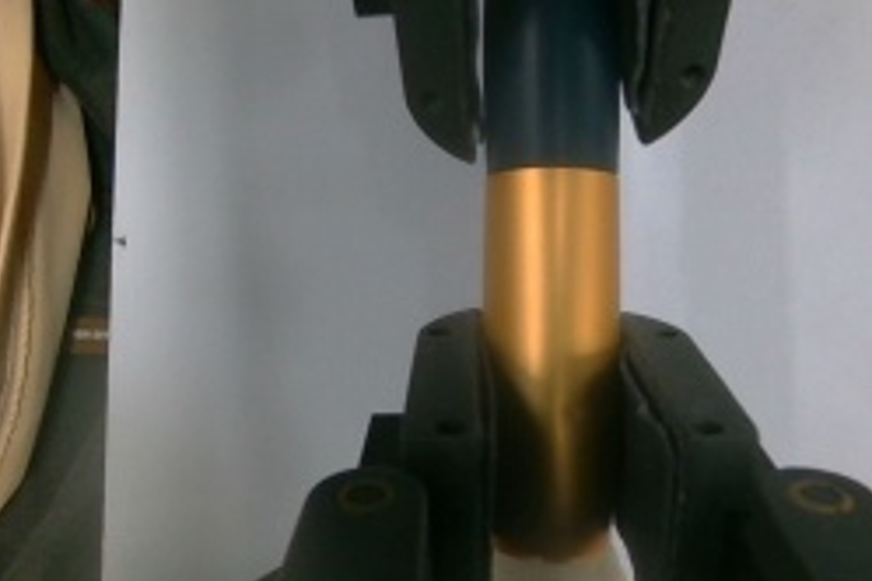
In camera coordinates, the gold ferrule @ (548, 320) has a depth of three inches.
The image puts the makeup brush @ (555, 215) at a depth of three inches.
